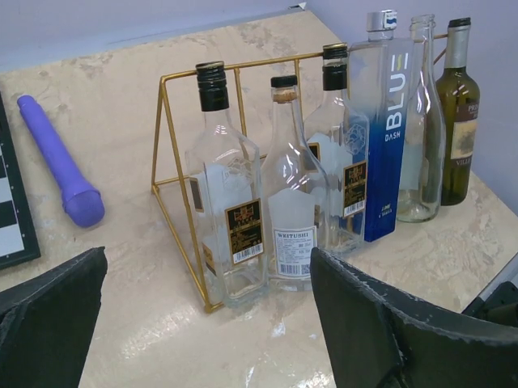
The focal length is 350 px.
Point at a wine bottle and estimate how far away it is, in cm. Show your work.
Position in the image: (457, 86)
Edges: (444, 112), (478, 110)
Span in the image = √((478 − 444)² + (112 − 110)²) = 34 px
Real span ≈ 5.1 cm
Depth = focal length × real span ÷ span in the image = 350 × 5.1 ÷ 34 = 52.5 cm
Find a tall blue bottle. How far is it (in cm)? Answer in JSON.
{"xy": [379, 56], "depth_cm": 41.4}
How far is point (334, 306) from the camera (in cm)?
11.6
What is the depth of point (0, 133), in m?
0.476
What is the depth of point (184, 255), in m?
0.464
